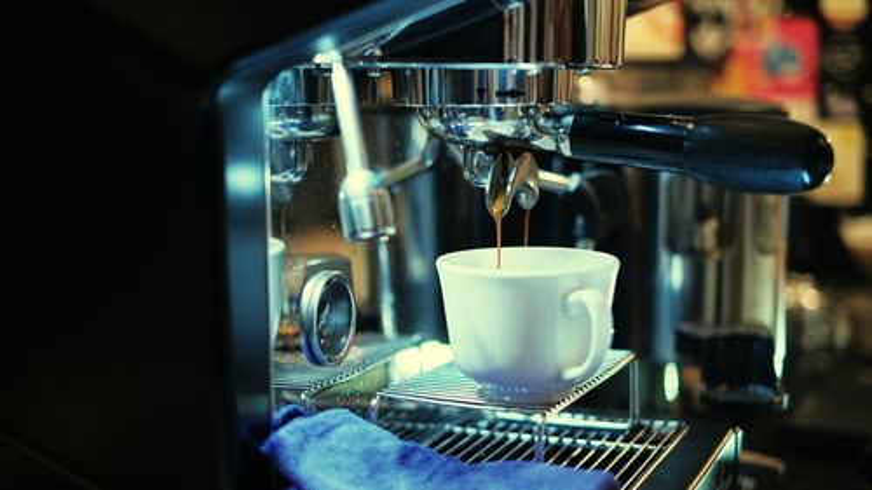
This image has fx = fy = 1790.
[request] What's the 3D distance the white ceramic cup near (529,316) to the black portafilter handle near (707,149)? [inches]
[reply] ~4.9 in
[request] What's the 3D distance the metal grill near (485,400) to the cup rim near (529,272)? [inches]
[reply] ~3.0 in
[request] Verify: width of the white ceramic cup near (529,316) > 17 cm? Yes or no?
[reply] No.
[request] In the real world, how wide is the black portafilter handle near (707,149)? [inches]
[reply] I'd estimate 1.1 in.
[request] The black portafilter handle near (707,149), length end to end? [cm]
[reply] Roughly 11.5 cm.
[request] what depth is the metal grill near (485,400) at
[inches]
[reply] I'd say 34.2 in.
